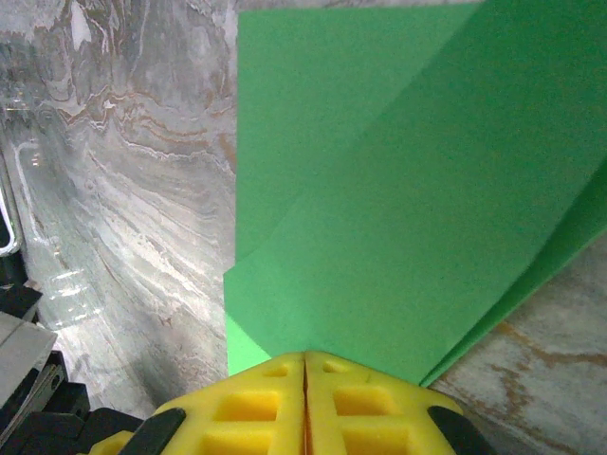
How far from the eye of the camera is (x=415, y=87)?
0.196 feet

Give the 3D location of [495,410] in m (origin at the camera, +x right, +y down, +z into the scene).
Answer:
(0.033, 0.032, 0.063)

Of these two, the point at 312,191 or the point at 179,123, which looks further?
the point at 179,123

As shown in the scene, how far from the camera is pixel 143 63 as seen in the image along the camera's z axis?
0.399ft

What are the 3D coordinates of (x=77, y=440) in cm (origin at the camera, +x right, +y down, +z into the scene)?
(-8.4, 7.9, 13.6)

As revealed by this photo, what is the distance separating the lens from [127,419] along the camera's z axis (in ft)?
0.489

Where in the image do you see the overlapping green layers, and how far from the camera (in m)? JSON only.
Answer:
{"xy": [408, 190], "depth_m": 0.064}

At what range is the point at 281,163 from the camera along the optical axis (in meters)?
0.085

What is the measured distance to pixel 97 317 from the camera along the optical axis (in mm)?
228

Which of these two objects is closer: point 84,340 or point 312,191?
point 312,191

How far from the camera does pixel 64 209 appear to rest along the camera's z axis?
8.99 inches

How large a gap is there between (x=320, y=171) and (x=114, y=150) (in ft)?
0.377

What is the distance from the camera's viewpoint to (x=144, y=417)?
20.5 cm

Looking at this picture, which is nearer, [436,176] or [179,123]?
[436,176]

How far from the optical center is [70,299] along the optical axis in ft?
0.885

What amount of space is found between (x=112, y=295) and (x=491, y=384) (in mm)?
191

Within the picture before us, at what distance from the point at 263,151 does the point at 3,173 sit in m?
0.358

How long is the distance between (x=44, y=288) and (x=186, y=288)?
279mm
